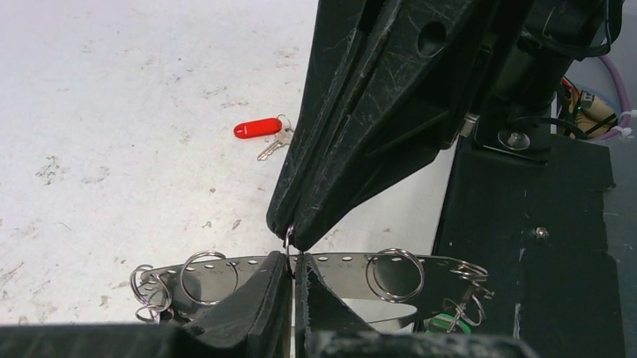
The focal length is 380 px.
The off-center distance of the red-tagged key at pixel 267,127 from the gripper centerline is four centimetres left.
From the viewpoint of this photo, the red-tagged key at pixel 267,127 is thirty-eight centimetres away.
